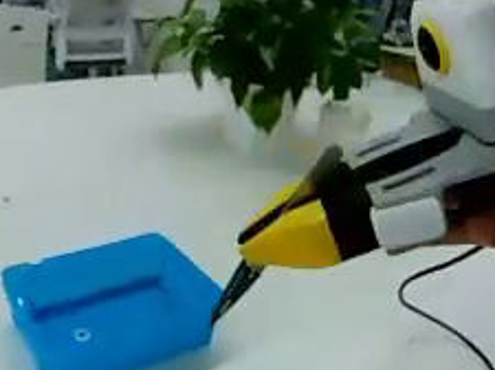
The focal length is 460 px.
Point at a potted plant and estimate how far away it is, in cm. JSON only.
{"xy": [276, 42], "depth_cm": 68.0}
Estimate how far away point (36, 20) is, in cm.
255.2
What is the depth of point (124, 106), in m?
1.01
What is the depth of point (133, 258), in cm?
45.4
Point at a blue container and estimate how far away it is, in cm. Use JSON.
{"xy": [100, 313], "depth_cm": 41.4}
